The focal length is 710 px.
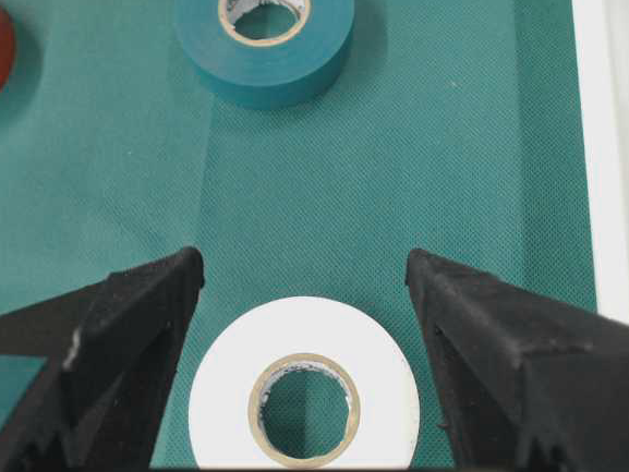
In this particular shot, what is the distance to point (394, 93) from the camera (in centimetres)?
28.7

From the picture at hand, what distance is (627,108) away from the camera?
0.277 metres

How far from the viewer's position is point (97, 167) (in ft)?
0.926

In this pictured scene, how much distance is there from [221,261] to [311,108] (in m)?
0.072

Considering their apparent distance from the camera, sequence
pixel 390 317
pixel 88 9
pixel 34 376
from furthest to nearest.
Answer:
pixel 88 9
pixel 390 317
pixel 34 376

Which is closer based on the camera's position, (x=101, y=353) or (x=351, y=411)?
(x=101, y=353)

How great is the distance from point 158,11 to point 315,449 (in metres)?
0.194

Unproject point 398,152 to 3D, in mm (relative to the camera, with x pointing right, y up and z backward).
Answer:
(33, 33, -278)

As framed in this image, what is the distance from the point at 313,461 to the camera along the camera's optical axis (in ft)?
0.733

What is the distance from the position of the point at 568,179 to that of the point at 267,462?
0.153 m

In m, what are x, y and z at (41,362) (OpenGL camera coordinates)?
(-0.033, -0.016, -0.087)

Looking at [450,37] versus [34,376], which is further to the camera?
[450,37]

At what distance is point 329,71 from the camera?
0.280m

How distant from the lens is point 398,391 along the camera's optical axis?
0.228 meters

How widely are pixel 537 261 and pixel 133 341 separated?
18.6 centimetres

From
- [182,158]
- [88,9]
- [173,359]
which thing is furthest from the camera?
[88,9]

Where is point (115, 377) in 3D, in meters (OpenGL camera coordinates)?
(-0.029, -0.021, -0.104)

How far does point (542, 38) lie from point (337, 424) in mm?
176

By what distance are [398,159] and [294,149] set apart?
41 mm

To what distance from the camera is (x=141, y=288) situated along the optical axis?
0.392 feet

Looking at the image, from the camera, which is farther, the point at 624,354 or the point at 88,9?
the point at 88,9

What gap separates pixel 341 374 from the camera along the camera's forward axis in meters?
0.232

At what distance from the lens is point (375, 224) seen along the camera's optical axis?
0.882ft
